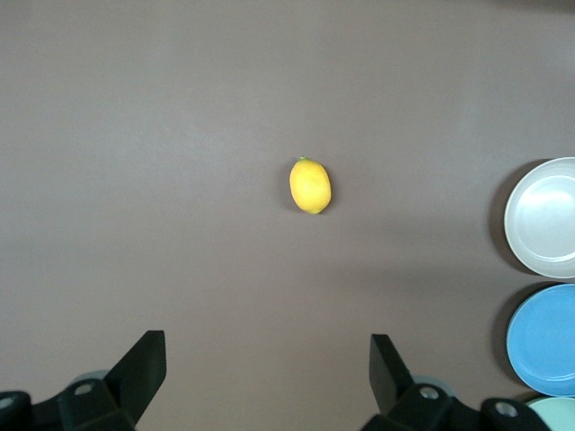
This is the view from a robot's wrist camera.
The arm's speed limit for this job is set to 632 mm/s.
Prompt: How far apart are the point at [543, 215] and point [503, 311] in real space, point to point?
Response: 0.175 m

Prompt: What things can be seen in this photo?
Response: There is a lemon, a white dish, a blue dish, part of a pale green dish, and two black gripper fingers.

Prompt: Point [44, 239] is how far from the camera?
Response: 0.609 m

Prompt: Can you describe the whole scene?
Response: A plain greyish surface is seen from above, with a single lemon lying on it. Round dishes in white, blue and pale green run down the right side, partly cut off by the frame. Two black gripper fingers reach in from the bottom edge.

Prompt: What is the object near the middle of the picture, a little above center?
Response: It is a yellow lemon.

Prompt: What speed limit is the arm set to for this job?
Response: The arm's speed limit is set to 632 mm/s.

